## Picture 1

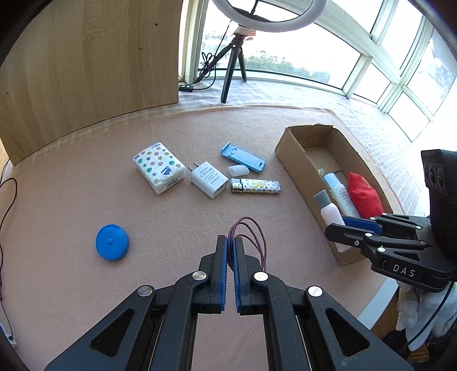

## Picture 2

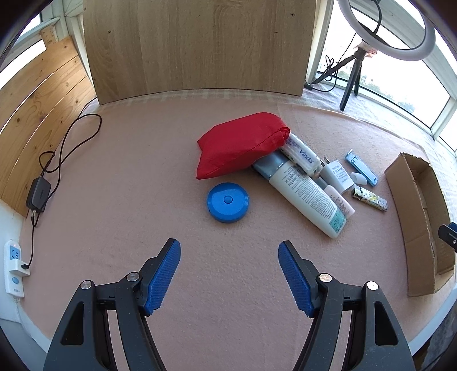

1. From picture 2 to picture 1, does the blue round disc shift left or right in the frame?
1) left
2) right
1
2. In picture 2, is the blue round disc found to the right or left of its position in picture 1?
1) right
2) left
1
